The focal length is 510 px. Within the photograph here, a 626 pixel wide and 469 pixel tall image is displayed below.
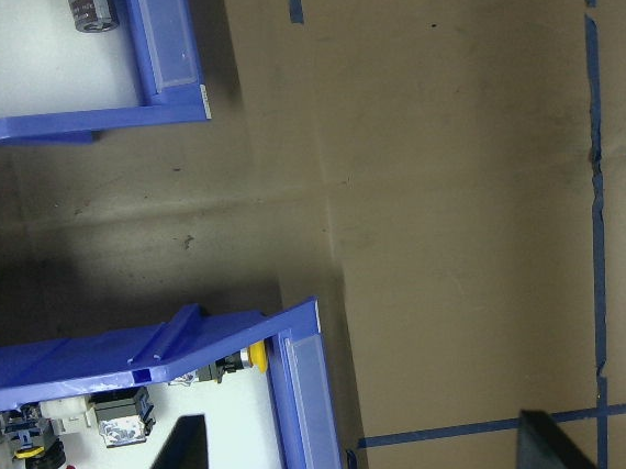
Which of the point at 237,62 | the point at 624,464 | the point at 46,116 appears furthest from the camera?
the point at 624,464

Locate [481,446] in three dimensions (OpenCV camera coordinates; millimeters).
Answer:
(159, 200, 473)

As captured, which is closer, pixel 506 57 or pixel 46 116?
pixel 46 116

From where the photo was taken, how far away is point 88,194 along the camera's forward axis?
42.9 cm

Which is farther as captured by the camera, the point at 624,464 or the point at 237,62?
the point at 624,464

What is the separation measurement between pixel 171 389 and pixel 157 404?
0.019 meters

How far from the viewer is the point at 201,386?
0.445 meters

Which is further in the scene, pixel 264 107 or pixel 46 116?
pixel 264 107

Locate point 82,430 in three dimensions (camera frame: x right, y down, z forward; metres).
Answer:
(-0.184, 0.157, 0.408)

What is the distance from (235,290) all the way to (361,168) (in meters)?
0.152

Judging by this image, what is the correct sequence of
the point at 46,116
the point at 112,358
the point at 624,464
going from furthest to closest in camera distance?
the point at 624,464 → the point at 112,358 → the point at 46,116

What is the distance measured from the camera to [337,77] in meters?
0.415

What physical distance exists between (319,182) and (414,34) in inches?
5.58

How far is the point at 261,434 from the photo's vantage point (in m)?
0.456

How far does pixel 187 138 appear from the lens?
422 millimetres

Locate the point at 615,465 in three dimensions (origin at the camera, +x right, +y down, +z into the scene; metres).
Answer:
(0.291, 0.222, 0.478)

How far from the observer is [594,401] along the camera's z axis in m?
0.466

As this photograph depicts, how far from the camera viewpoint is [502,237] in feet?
1.439

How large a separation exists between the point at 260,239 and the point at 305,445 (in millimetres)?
170

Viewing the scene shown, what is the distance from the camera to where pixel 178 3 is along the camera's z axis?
14.08 inches

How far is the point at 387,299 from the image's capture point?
0.447 m

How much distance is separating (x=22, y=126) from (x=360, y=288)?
0.279 metres

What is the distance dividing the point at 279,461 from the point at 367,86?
0.341 metres
